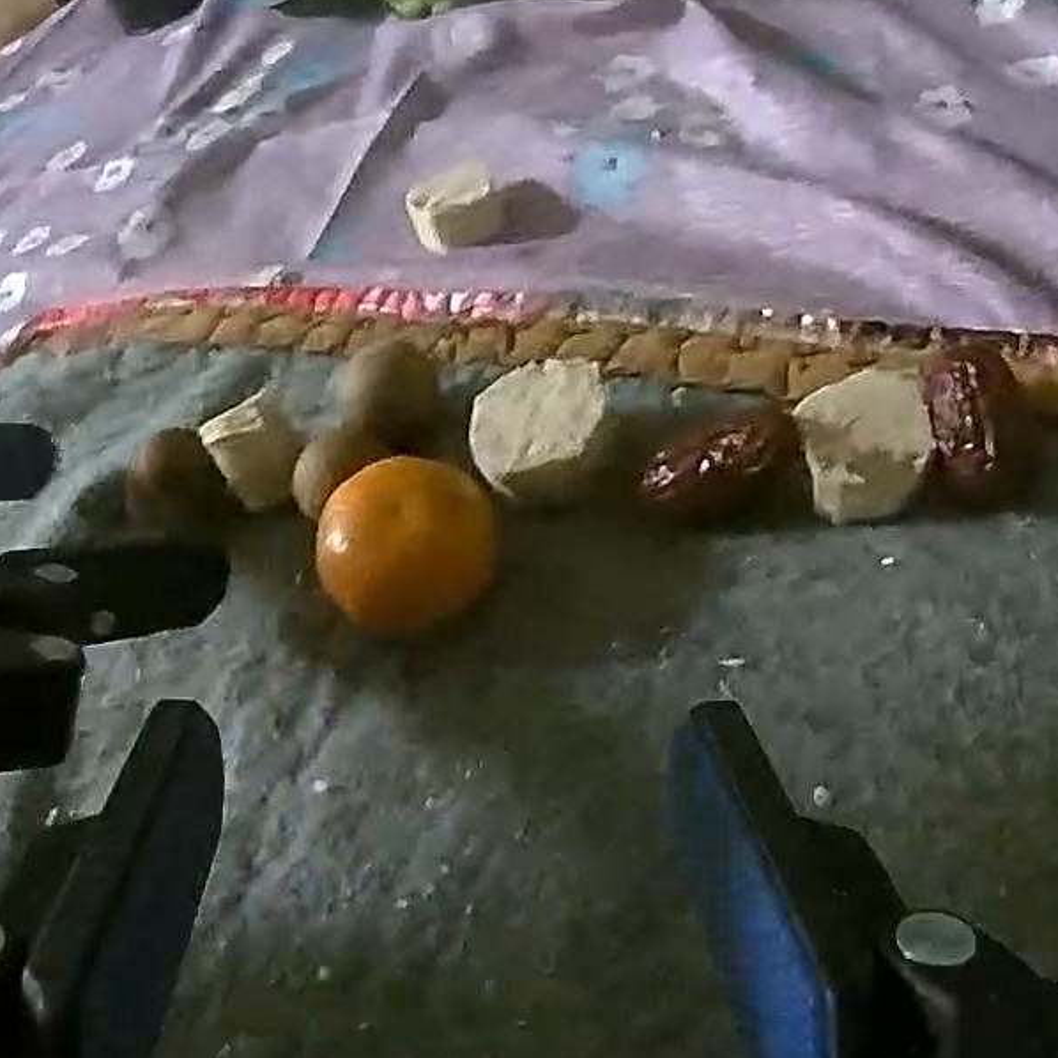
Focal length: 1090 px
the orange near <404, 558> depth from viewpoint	0.19 metres
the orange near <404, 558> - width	0.03 metres
